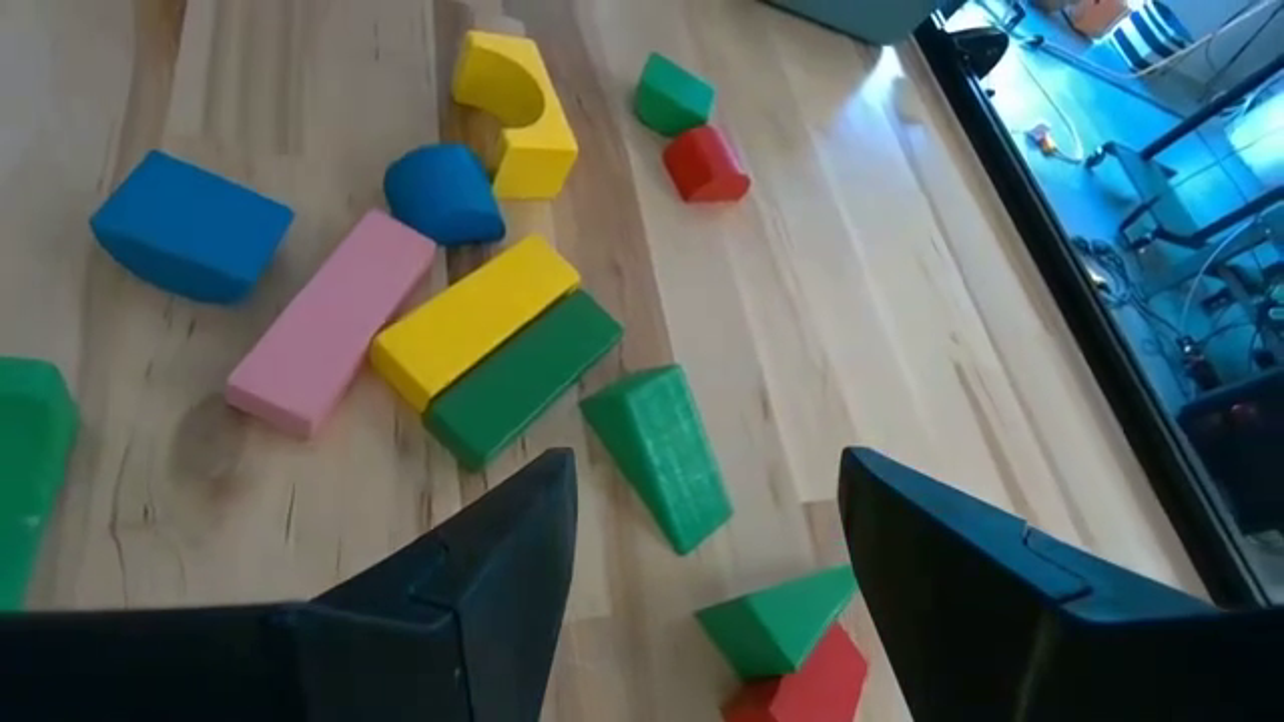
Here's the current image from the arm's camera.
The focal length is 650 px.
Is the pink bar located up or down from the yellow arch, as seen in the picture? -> down
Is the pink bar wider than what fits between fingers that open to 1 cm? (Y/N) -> Y
